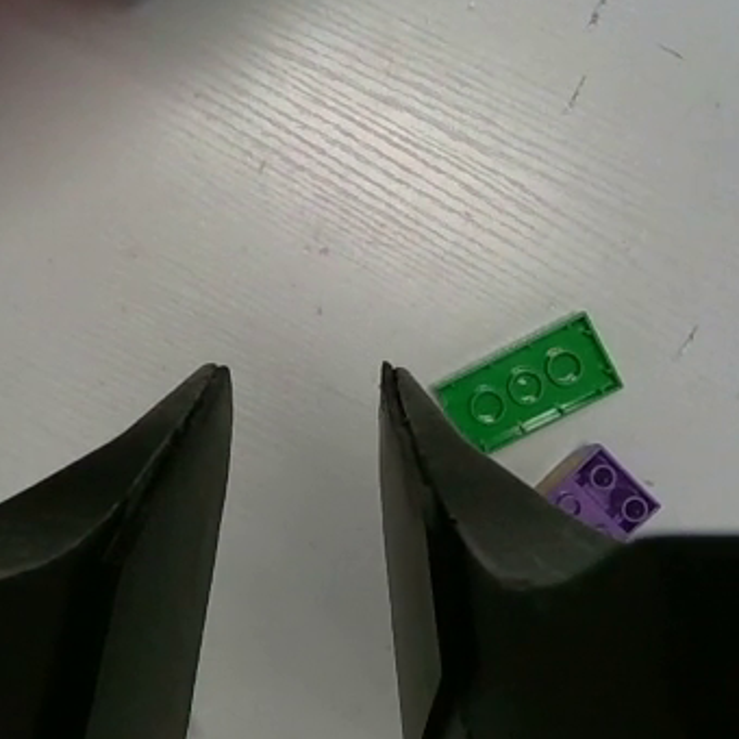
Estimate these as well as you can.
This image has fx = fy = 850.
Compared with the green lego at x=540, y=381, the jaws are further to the left in the image.
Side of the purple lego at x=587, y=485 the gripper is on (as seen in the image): left
